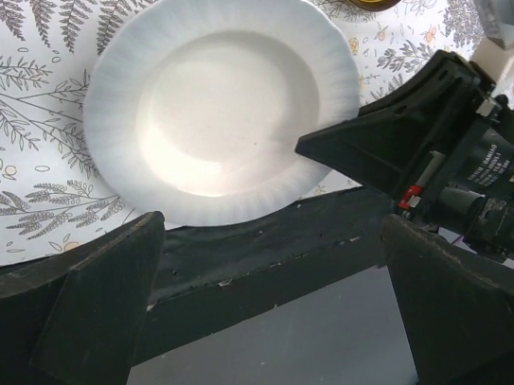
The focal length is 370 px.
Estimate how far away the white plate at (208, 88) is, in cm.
25.3
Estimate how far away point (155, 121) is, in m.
0.248
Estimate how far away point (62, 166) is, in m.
0.240
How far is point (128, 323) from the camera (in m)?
0.114
